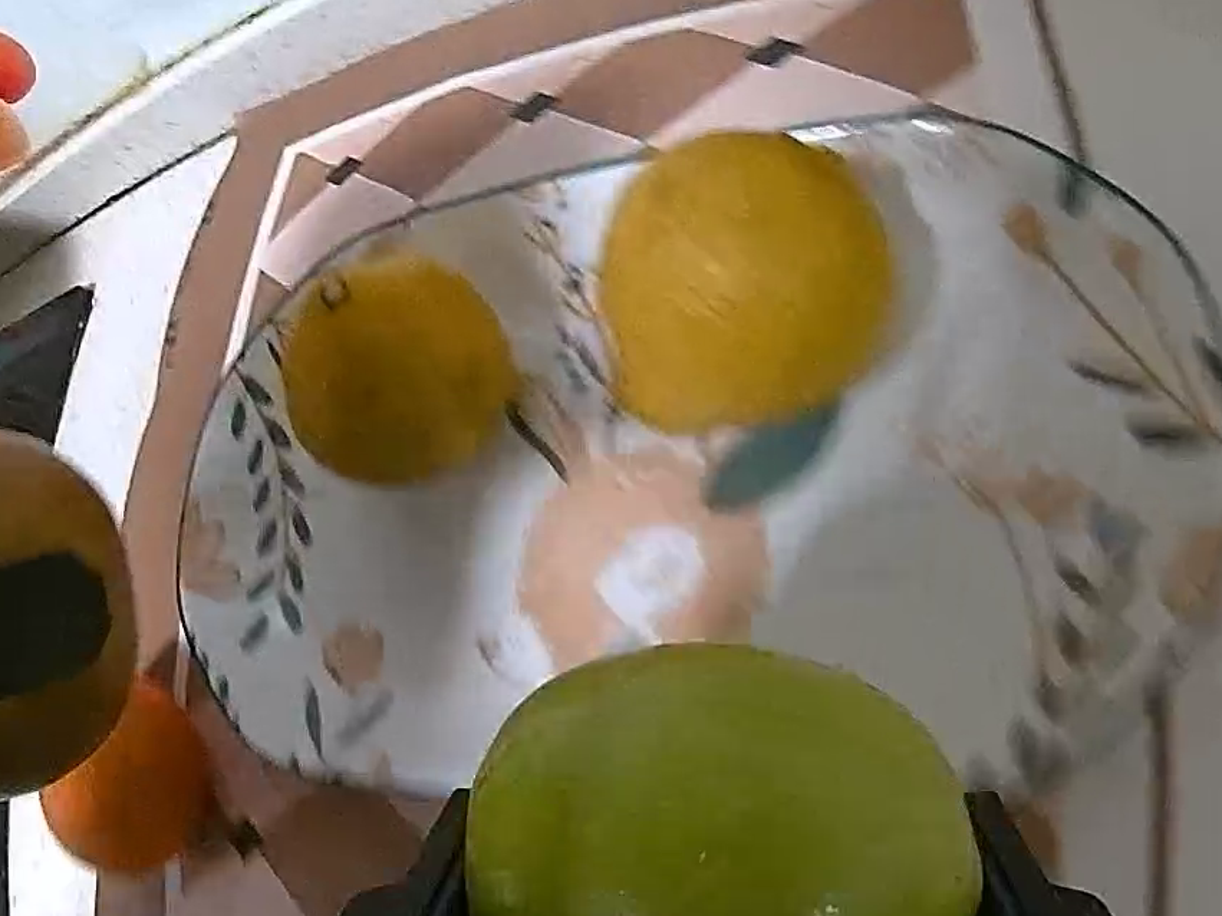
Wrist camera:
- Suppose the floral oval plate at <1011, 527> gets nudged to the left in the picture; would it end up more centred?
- Yes.
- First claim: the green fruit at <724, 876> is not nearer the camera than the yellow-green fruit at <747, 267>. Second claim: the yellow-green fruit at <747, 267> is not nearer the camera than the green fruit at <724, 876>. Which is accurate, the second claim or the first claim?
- The second claim.
